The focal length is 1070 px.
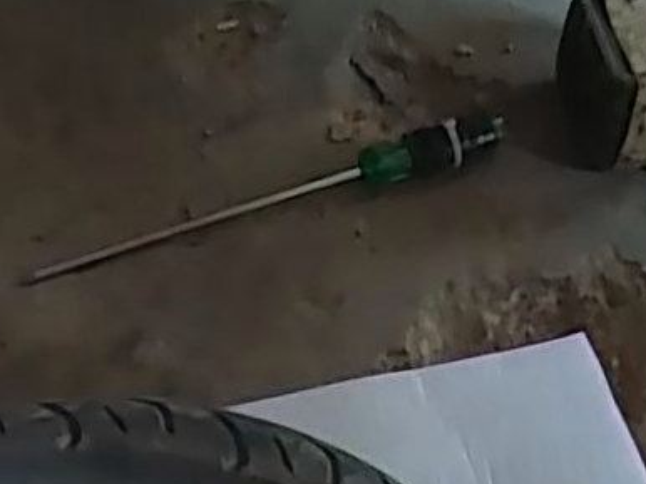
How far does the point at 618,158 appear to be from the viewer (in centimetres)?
72.3

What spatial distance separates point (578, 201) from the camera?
2.391 feet

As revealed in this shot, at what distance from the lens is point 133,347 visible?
0.680 meters

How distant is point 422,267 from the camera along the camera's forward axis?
0.707 metres

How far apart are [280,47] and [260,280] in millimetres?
252

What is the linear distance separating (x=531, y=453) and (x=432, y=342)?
0.095 m

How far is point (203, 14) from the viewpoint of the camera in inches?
34.25

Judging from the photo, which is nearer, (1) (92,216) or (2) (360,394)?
(2) (360,394)

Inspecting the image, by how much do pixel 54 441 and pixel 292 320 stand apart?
0.762 feet

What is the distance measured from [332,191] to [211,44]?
0.205 m

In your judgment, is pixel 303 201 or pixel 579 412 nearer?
pixel 579 412

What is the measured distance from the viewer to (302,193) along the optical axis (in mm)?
731

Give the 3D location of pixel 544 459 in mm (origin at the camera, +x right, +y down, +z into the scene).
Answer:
(130, 128, 634)

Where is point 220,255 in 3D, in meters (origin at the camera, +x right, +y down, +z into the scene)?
(-0.069, 0.009, 0.714)

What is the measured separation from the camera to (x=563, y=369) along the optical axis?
0.666 meters

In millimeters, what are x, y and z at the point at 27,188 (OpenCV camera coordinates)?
(-212, -38, 765)

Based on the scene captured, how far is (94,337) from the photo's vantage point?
0.688 metres

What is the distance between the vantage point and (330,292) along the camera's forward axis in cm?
69.3

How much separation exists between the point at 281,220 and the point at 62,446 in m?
0.284

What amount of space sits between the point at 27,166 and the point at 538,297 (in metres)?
0.374
